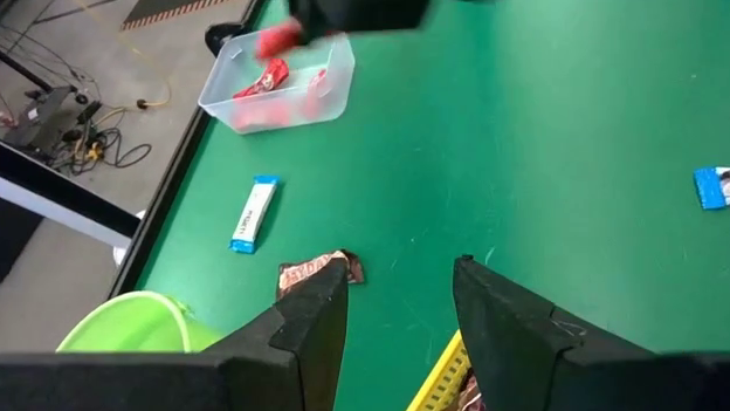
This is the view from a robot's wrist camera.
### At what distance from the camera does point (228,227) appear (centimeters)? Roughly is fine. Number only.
44

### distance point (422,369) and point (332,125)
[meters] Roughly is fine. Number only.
0.29

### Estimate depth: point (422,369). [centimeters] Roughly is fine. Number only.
29

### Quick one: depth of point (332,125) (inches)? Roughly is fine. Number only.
18

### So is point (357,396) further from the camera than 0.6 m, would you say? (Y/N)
N

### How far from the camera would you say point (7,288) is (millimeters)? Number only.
1961

